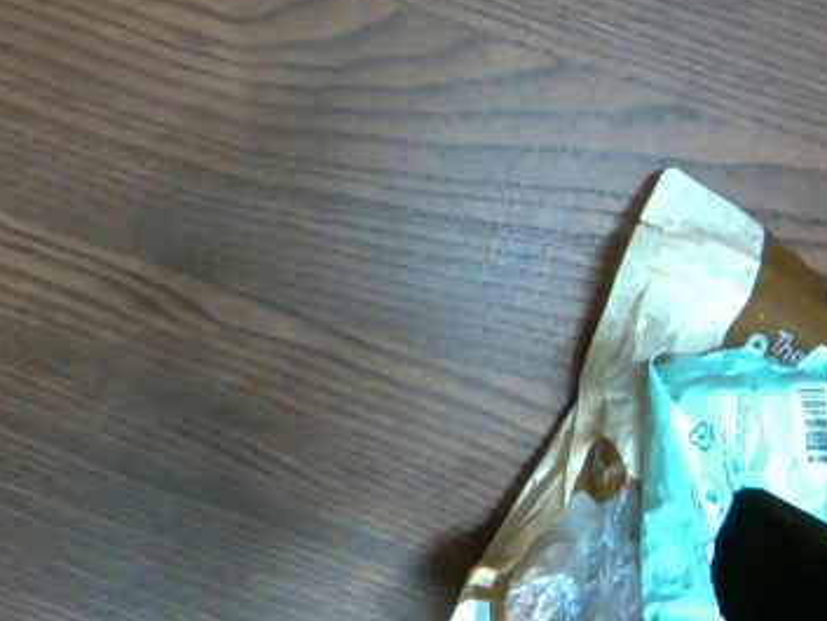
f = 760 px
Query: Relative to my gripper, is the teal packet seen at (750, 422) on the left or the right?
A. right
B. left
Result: A
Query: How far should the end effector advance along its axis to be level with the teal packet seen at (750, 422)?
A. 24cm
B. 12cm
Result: B
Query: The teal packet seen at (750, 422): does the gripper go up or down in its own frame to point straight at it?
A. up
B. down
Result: B
